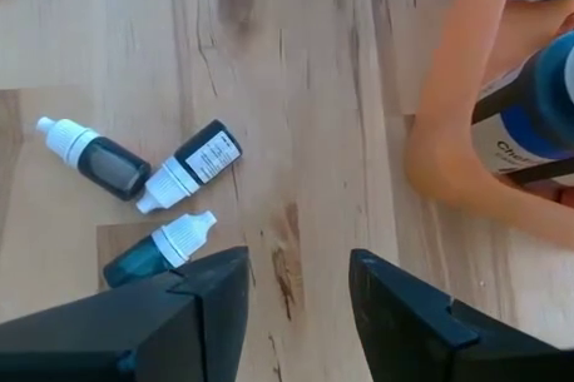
the small translucent orange plastic box @ column 493, row 36 offset left or right of the fingertips (inches; positive means right) ... 2.4
the bottle @ column 89, row 152 distance (gripper tips) (inches) ... 4.0
hand-cam up/down offset from the tool axis to the small translucent orange plastic box @ column 493, row 36 (inches; use signs: + is up) ... 2.3
approach-axis distance from the fingertips to the small translucent orange plastic box @ column 493, row 36 (inches) ... 1.7
